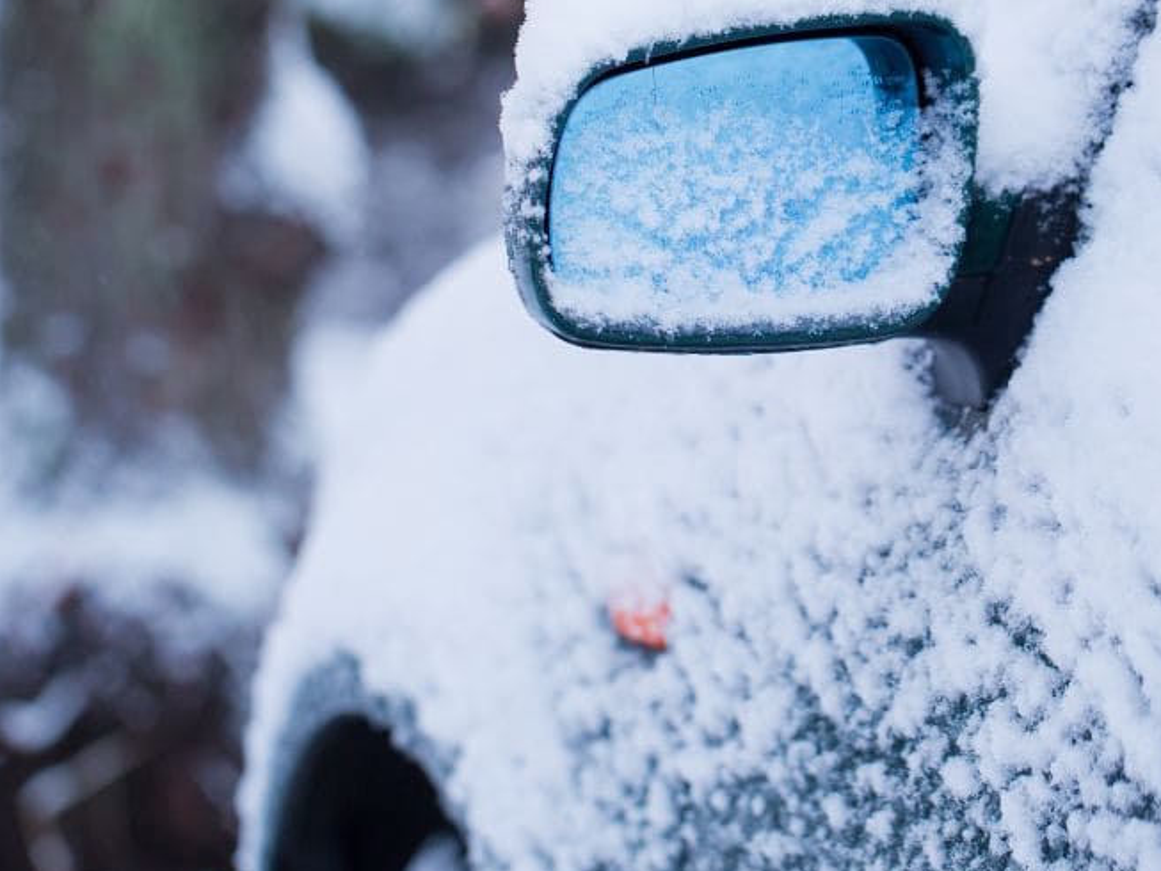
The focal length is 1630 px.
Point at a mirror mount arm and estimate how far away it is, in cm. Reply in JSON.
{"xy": [1000, 294], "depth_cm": 65.8}
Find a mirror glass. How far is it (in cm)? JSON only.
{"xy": [752, 192], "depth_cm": 64.2}
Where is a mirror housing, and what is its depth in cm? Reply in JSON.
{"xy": [731, 146], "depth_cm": 64.3}
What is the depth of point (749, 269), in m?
0.639
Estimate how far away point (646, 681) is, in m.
0.788
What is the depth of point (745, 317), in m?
0.629
